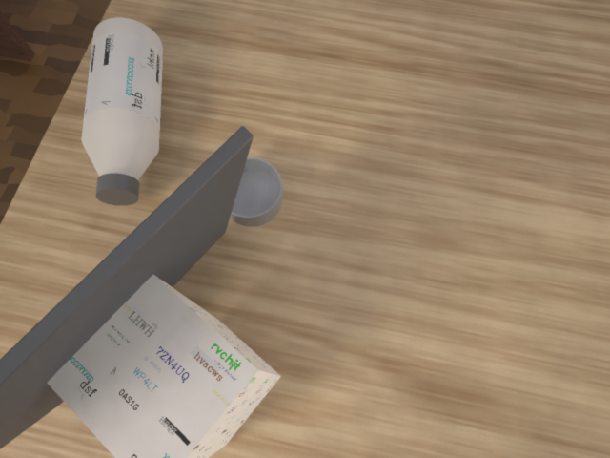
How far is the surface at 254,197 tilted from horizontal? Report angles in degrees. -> 0
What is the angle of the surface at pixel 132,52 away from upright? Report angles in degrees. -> 59
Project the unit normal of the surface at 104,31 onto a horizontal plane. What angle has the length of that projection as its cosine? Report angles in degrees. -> 71
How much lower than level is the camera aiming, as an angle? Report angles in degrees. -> 70
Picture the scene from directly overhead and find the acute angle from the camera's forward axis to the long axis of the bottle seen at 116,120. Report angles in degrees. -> 3
